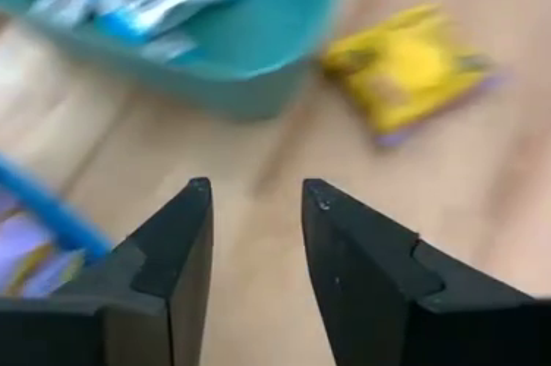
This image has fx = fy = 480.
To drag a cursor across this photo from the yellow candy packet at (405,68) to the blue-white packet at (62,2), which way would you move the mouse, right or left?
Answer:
Left.
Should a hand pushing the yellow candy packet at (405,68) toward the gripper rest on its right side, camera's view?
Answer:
Yes.
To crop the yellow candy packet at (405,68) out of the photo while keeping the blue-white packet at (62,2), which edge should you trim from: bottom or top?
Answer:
Bottom.
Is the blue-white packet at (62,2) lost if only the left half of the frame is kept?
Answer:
No.
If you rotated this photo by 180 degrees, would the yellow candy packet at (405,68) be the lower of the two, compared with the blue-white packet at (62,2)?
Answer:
No.
